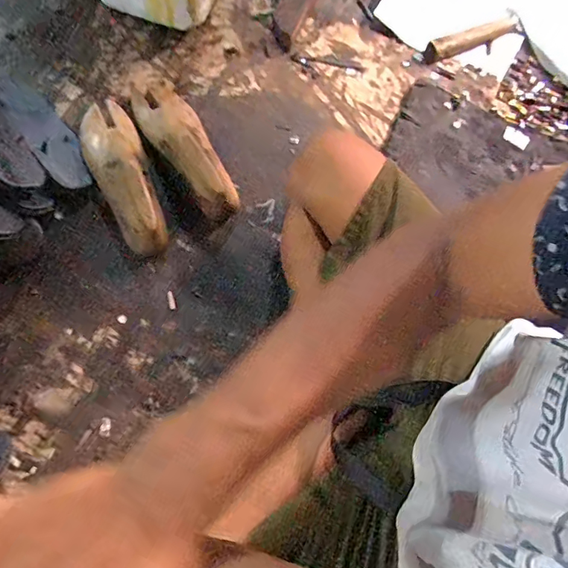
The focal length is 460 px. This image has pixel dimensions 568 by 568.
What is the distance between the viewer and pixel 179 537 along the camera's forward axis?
233 mm

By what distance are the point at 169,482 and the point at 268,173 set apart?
52.7 centimetres

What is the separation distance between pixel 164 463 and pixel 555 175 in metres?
0.692

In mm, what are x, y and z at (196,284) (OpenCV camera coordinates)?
(-127, 0, 673)

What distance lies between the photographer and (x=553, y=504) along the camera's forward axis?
21.8cm

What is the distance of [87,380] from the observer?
639mm

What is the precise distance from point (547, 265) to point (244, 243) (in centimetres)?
49.1

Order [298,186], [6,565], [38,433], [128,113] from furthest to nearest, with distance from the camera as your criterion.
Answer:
[128,113], [38,433], [298,186], [6,565]

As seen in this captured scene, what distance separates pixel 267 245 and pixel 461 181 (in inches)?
12.06

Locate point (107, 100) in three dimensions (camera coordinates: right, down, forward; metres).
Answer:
(-0.265, -0.274, 0.690)

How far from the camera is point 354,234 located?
0.519 meters

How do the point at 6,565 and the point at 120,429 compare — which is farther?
the point at 120,429

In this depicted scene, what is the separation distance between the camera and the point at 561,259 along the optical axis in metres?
0.226

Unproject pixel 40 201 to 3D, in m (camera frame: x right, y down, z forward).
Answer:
(-0.332, -0.113, 0.633)

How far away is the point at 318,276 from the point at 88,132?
41.8cm

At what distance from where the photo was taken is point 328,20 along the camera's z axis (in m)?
0.762

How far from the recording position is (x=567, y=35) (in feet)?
2.517

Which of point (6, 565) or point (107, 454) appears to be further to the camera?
point (107, 454)

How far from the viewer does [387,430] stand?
0.493 m

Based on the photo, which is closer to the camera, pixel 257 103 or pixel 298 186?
pixel 298 186

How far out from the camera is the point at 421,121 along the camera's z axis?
2.350 ft

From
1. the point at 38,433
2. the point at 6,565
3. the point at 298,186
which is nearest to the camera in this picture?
the point at 6,565

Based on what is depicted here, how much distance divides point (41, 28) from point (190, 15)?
24.3cm
